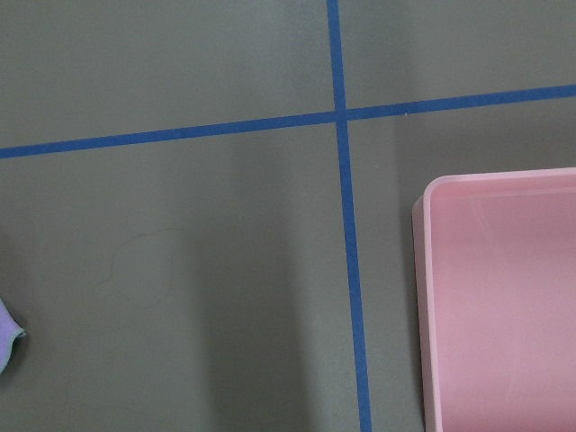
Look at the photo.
Query: Could you estimate how far point (337, 52) is from the camera (cm)? Round it. Digits only.
Result: 38
Query: Estimate how far from the lens point (330, 265) is. Measure in cm. Round it. Digits only.
Result: 37
Query: distance from camera to point (394, 175) (cm)? Round it. Digits only.
Result: 37
Query: Can you tell how far point (337, 85) is from the camera (cm)? Round it. Digits only.
Result: 38
